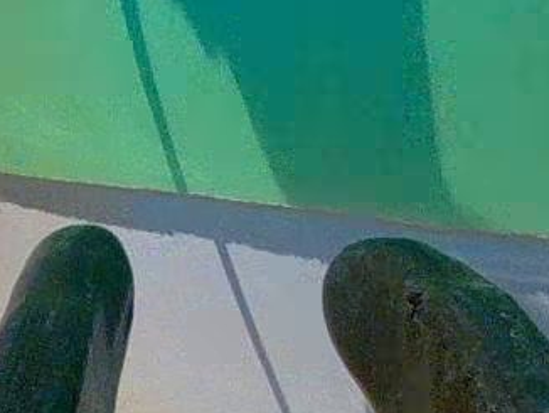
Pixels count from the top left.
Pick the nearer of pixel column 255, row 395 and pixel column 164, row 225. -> Going with pixel column 164, row 225.
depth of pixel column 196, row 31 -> The depth is 23.9 cm.
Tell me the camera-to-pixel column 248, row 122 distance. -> 25.1 cm from the camera.
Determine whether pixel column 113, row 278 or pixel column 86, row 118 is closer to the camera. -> Pixel column 113, row 278 sits closer.
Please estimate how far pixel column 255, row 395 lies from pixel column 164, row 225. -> About 12.4 cm.
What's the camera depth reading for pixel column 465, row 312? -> It's 7.5 cm away.
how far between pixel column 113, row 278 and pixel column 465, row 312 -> It comes to 4.3 cm.
